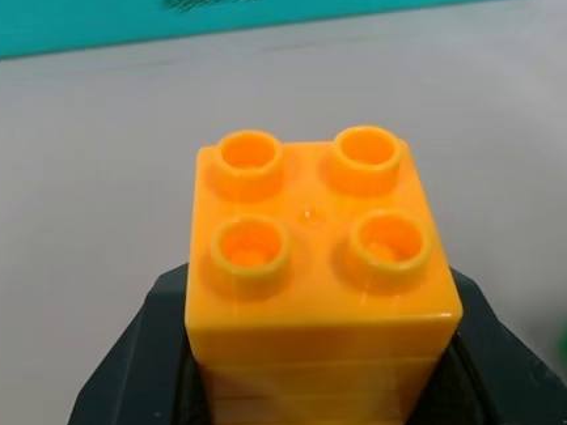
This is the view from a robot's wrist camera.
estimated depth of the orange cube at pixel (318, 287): 6.5 centimeters
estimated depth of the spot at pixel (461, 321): 7.2 centimeters
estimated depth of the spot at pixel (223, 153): 7.7 centimeters
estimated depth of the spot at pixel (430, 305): 6.5 centimeters
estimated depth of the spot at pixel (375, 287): 6.4 centimeters
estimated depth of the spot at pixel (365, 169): 7.4 centimeters
